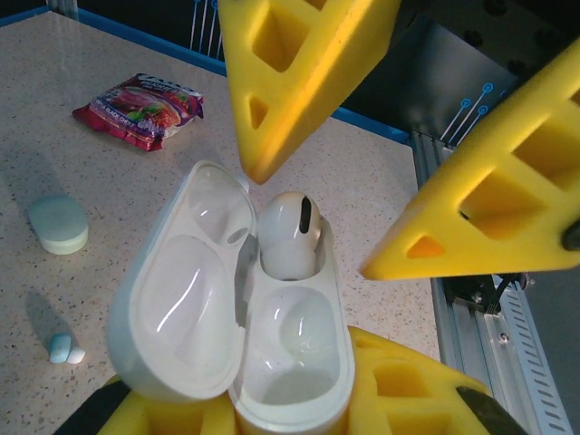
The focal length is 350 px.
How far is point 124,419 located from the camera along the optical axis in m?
0.052

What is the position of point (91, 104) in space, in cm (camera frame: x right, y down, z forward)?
(-24.1, -13.7, 42.6)

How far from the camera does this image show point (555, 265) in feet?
0.194

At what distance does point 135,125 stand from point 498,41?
410 millimetres

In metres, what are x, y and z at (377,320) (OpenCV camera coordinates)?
(0.091, 0.108, 0.368)

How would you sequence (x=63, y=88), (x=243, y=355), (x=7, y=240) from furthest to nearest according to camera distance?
1. (x=63, y=88)
2. (x=7, y=240)
3. (x=243, y=355)

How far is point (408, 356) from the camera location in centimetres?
6.9

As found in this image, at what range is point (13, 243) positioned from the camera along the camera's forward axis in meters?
0.311

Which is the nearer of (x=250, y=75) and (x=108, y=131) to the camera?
(x=250, y=75)

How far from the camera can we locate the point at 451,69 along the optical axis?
62.8 cm

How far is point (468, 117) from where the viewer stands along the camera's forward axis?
0.678 m

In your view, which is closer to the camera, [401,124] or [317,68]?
[317,68]

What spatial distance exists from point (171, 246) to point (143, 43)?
2.412 feet

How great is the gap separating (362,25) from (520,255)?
0.054 metres

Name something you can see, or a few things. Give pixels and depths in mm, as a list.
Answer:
- white charging case [294,363]: 64 mm

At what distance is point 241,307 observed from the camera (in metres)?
0.068

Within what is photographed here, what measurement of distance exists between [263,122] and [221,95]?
56.3 centimetres

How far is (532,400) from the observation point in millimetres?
356
